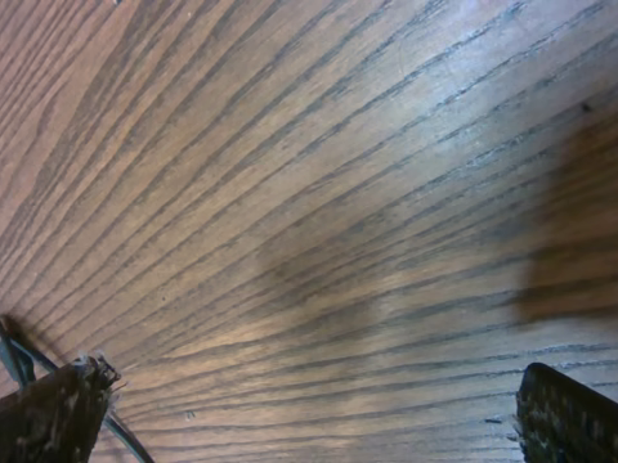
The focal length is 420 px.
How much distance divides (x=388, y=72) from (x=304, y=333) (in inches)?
3.49

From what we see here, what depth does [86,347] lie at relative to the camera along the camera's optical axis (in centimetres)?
21.5

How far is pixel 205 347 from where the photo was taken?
0.565 feet

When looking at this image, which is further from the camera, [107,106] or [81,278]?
[81,278]

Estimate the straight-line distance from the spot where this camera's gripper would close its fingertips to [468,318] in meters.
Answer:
0.05

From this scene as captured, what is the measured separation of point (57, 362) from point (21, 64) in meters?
0.15

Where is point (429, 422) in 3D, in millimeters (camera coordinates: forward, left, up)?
(132, -38, -61)

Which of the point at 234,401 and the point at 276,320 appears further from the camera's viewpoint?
the point at 234,401

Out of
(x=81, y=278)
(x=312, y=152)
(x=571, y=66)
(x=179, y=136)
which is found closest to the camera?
(x=571, y=66)

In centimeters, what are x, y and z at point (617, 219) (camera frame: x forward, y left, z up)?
(9.3, -7.1, 0.3)

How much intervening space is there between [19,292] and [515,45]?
0.856 ft

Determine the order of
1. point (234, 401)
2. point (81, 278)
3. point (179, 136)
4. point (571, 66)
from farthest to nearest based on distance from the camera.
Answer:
point (81, 278) → point (234, 401) → point (179, 136) → point (571, 66)

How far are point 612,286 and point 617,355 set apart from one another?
0.02m

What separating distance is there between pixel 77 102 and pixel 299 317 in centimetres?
12.4

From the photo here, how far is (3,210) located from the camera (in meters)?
0.22

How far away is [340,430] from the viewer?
0.493 feet

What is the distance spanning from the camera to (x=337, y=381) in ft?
0.47

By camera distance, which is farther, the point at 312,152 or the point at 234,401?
the point at 234,401

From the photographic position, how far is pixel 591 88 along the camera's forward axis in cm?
8.9

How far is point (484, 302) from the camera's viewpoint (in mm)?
113

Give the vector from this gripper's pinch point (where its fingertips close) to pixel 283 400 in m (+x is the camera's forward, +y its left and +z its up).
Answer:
(0.064, 0.011, -0.030)

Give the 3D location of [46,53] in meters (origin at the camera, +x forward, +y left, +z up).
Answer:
(0.170, 0.106, 0.072)

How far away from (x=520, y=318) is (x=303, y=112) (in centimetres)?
8.4

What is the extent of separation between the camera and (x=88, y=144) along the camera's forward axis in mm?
173

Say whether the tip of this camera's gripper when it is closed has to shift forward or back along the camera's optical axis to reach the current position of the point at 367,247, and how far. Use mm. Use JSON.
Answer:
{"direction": "forward", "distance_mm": 30}

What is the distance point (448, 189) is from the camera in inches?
4.31

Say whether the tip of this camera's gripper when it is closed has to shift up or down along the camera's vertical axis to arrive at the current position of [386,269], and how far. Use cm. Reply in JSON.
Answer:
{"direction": "up", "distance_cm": 2.3}
